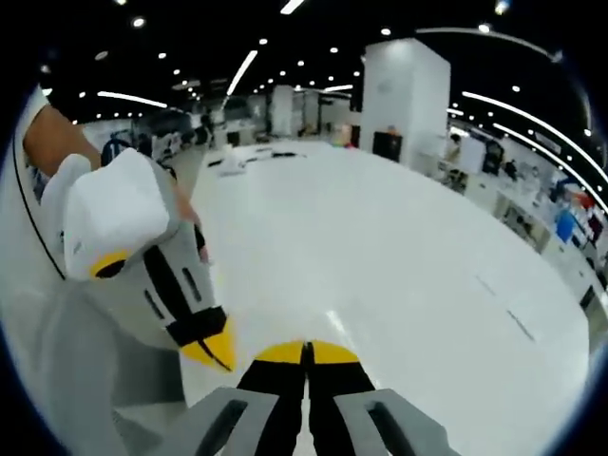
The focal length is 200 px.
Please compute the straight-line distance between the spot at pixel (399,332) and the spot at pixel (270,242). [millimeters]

293

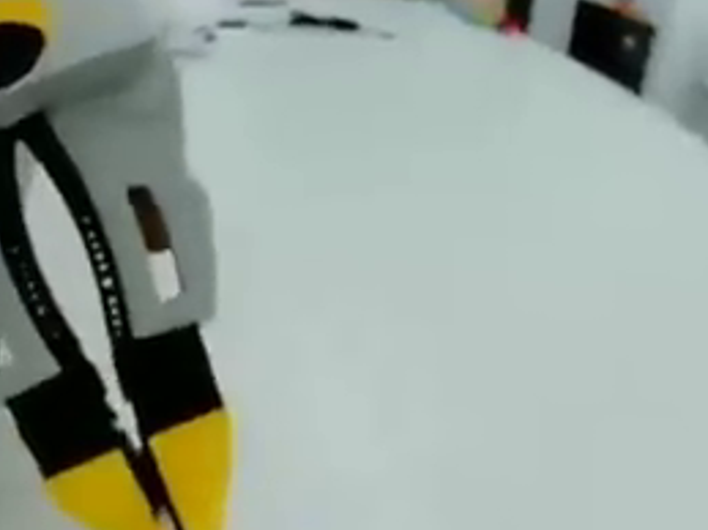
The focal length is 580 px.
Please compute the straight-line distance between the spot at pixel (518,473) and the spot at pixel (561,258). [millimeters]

252

